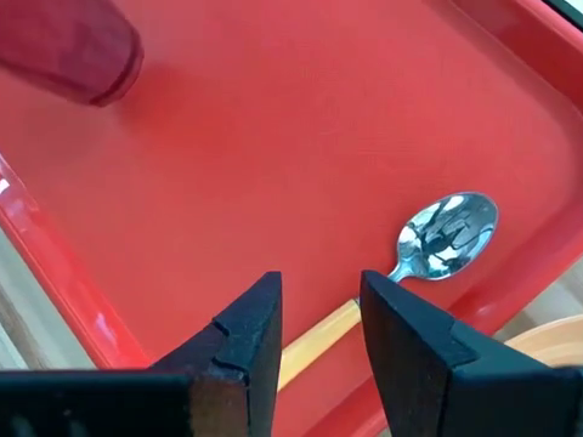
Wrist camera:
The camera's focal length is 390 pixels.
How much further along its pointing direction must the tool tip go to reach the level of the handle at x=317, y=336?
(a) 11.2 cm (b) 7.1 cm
a

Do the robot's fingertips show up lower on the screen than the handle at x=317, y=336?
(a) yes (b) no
b

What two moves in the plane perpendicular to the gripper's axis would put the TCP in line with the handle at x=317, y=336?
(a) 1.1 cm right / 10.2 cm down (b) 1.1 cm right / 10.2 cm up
a

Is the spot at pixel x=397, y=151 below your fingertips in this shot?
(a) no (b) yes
a

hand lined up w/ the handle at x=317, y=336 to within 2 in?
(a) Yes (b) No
b

